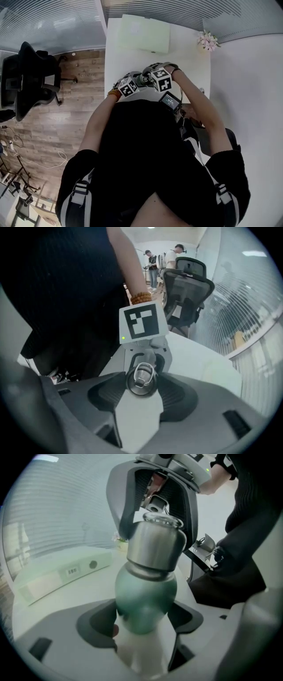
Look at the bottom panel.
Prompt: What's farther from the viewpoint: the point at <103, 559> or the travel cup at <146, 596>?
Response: The point at <103, 559> lies farther out.

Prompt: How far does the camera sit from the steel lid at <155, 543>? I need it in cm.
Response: Depth: 4.0 centimetres.

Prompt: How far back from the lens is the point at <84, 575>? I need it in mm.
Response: The depth is 173 millimetres.

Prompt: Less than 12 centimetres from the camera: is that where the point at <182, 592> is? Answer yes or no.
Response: No

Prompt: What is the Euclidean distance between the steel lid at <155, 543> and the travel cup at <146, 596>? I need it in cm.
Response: They're about 3.9 centimetres apart.

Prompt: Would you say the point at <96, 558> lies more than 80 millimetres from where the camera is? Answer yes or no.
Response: Yes

